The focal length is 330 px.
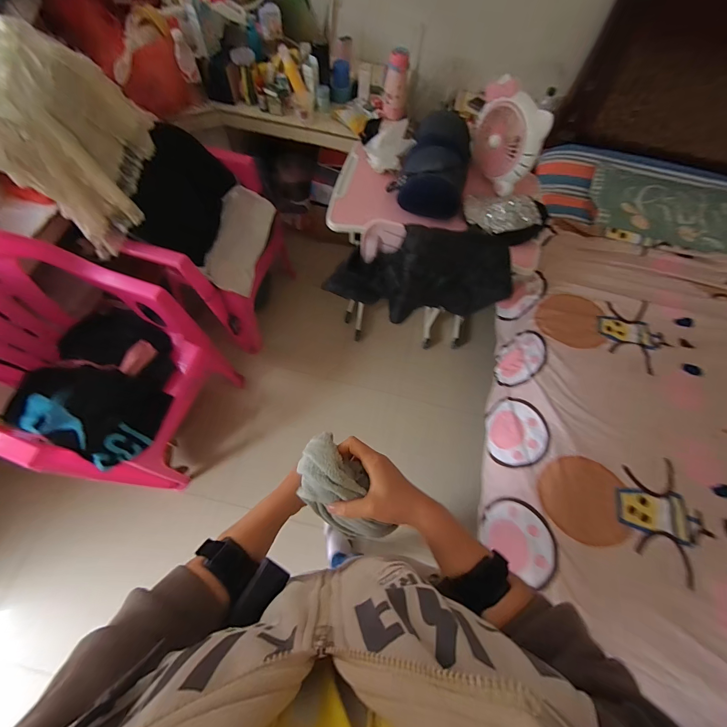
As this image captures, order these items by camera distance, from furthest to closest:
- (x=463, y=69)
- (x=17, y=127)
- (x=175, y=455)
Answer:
1. (x=463, y=69)
2. (x=175, y=455)
3. (x=17, y=127)

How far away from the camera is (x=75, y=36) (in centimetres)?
105.8

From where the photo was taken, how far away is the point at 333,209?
1.041 metres

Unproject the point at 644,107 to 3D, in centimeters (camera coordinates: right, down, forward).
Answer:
(106.2, -97.0, 125.5)

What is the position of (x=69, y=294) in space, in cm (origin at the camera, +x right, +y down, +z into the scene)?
(-100.9, -23.7, 113.8)

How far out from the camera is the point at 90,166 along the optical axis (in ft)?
2.901

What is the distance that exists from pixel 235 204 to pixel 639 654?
5.902 feet

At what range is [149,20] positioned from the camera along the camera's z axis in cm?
110.0

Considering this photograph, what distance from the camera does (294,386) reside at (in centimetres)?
144.2

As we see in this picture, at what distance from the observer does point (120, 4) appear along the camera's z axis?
1115 millimetres

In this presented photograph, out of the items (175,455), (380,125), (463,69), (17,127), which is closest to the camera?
(17,127)

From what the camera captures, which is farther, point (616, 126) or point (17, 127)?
point (616, 126)

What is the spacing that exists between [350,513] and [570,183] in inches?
63.09

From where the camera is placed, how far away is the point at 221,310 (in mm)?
1234

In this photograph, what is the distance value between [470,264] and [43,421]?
4.027 feet

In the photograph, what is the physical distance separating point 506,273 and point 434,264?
0.654 feet

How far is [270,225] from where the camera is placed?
4.111 ft

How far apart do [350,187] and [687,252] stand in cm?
126.7

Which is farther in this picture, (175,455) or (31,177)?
(175,455)

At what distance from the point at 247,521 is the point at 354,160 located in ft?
3.768

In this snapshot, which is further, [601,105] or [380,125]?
[601,105]

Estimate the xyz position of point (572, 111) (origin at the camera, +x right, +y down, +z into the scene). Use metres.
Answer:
(0.837, -1.009, 1.326)

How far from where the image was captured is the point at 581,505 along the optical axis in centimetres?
89.3
